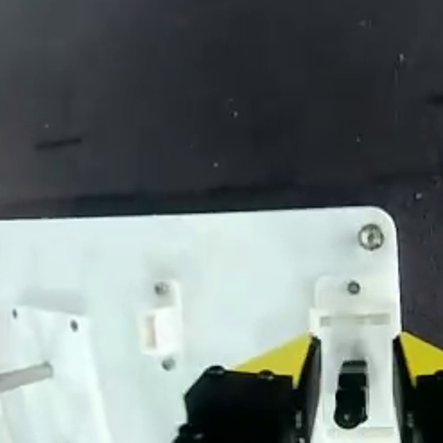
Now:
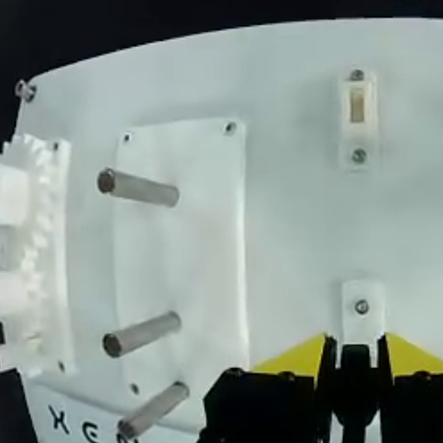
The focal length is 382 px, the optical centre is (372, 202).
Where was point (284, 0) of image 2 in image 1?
[114, 183]
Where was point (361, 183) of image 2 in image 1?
[175, 385]
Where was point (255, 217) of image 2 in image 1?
[107, 396]
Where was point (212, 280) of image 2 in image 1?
[87, 436]
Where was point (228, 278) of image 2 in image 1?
[96, 438]
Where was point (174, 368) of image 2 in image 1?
out of view
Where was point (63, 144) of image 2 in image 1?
out of view
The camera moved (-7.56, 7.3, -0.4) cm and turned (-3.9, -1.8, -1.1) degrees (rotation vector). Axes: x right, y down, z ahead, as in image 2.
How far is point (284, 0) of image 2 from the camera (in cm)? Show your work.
Same point in image 1: (114, 183)
Lens distortion: too large to triangulate
Depth ≈ 15.7 cm
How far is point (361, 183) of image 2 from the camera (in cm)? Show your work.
Same point in image 1: (175, 385)
Lens distortion: too large to triangulate
Depth ≈ 14.2 cm
